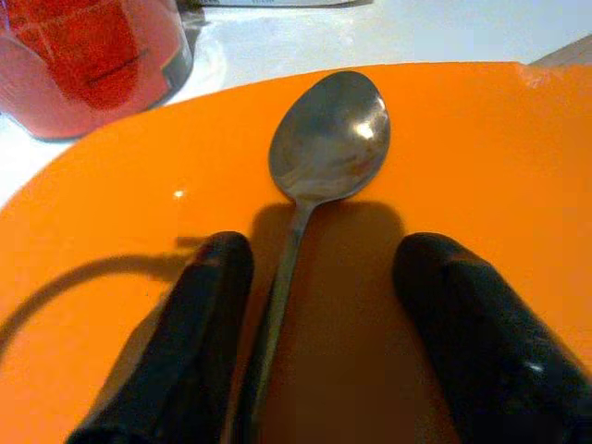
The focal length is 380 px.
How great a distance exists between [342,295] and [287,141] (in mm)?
54

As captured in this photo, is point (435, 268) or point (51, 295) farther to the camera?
point (51, 295)

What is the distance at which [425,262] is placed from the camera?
86 millimetres

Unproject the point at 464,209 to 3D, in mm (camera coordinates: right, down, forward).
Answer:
(49, -2, 107)

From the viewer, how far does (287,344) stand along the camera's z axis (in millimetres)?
90

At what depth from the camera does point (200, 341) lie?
6.2 centimetres

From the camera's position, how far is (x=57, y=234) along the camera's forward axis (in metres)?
0.12

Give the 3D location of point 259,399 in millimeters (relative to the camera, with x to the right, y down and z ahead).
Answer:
(-8, 39, 79)

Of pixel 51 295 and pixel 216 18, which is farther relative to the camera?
pixel 216 18

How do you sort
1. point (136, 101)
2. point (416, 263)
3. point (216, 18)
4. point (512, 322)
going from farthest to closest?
point (216, 18), point (136, 101), point (416, 263), point (512, 322)

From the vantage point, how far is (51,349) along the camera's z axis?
9.7 centimetres

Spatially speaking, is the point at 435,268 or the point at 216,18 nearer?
the point at 435,268

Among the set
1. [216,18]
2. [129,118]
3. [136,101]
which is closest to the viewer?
[129,118]

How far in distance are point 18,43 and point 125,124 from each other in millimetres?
46

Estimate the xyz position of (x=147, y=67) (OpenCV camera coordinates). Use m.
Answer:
(-0.068, -0.069, 0.171)

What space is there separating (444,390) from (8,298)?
0.12 meters

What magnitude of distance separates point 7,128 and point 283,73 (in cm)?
14.0

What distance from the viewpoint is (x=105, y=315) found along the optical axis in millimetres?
102

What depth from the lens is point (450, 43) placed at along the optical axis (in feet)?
0.57

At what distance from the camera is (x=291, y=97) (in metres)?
0.13

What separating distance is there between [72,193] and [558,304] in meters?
0.14

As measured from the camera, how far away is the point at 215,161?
4.96 inches
